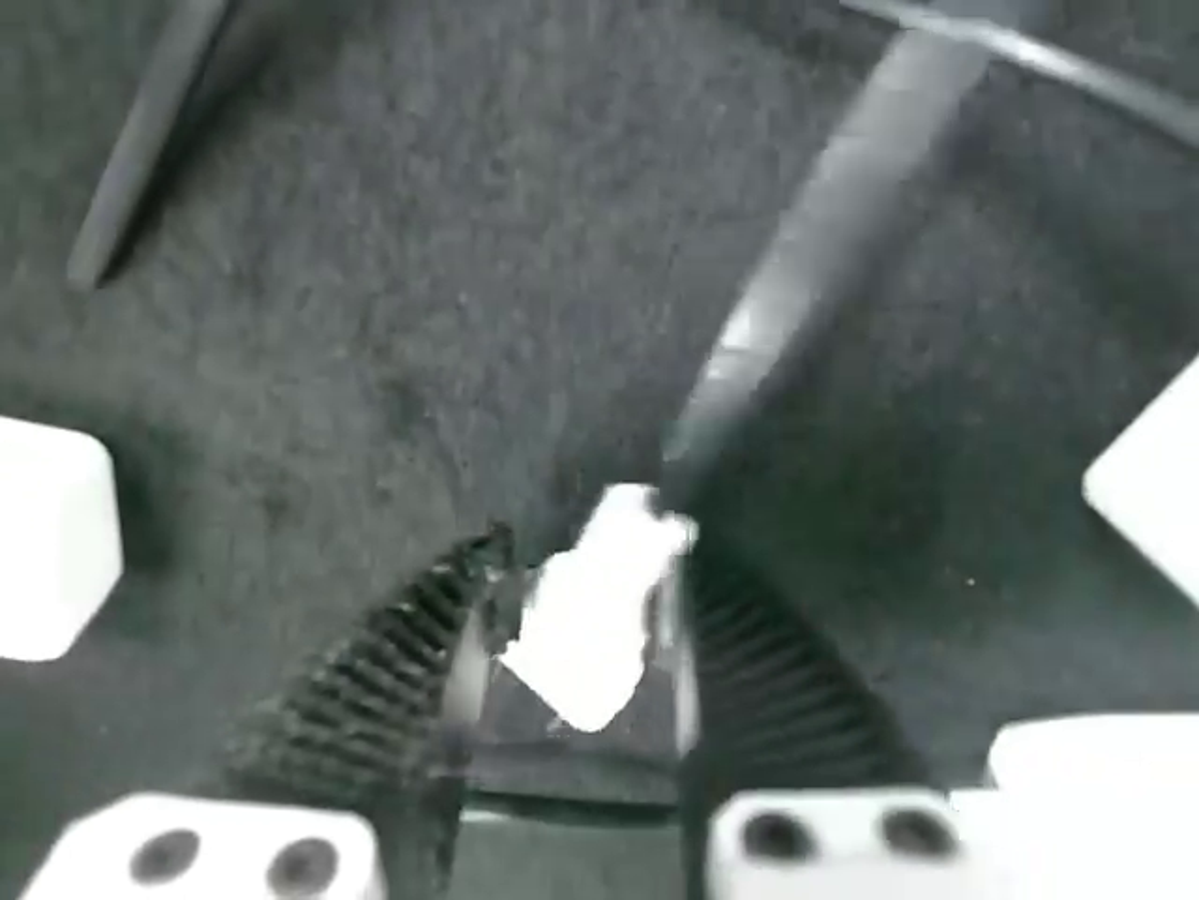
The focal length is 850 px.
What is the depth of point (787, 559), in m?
0.14
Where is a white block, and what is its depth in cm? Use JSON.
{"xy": [47, 546], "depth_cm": 13.3}
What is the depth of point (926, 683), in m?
0.14
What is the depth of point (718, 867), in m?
0.07
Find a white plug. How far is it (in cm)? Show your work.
Pixel: (594, 602)
Edges: (537, 575), (648, 622)
Size in the image = √((648 − 537)² + (622 − 575)²) = 121 px
Physical size ≈ 1.8 cm
Depth = focal length × physical size ÷ size in the image = 850 × 1.8 ÷ 121 = 12.6 cm
